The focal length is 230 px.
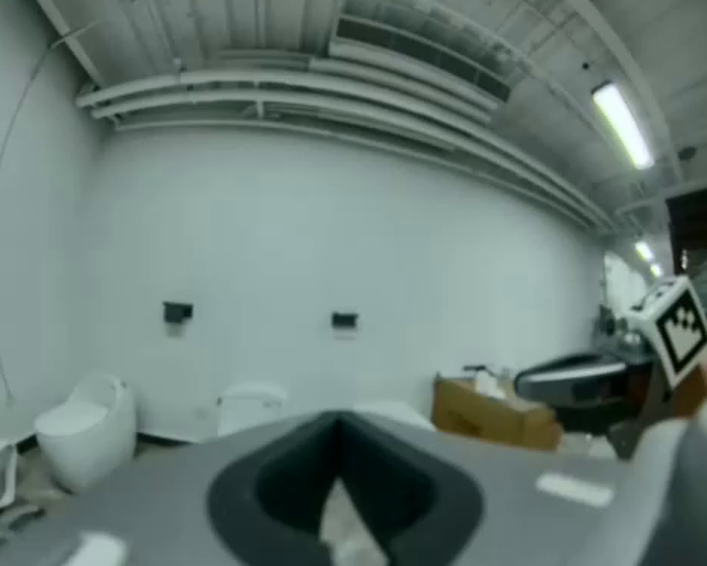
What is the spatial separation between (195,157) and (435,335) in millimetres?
2332

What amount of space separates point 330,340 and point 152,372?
1300 mm

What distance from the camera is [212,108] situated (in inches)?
55.22

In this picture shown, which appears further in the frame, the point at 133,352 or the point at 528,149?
the point at 528,149

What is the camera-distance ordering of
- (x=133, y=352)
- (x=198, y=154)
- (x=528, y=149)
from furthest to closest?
(x=528, y=149) → (x=198, y=154) → (x=133, y=352)

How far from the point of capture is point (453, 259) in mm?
1891

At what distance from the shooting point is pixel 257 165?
4.985 ft

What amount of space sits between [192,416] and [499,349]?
2643 millimetres

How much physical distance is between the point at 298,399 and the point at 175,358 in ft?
2.974

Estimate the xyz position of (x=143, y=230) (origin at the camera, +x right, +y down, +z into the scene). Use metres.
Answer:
(-1.482, -0.404, 1.245)

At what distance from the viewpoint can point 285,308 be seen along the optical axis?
148.5cm

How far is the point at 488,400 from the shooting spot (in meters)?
1.193

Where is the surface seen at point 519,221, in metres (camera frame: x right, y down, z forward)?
(1.809, -0.687, 2.207)

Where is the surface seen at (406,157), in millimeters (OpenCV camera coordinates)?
(475, -1102, 1878)

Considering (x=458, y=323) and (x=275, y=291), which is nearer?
(x=275, y=291)

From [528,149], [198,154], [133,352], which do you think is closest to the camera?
[133,352]

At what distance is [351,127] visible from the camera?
1.696m

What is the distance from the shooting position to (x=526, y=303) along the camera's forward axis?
212.0 cm

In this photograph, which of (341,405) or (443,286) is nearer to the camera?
(341,405)

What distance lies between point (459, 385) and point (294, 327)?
123.8 centimetres

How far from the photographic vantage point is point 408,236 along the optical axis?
1.791 meters

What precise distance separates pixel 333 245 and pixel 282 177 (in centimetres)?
64.3

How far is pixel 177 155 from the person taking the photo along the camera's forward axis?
4.423ft
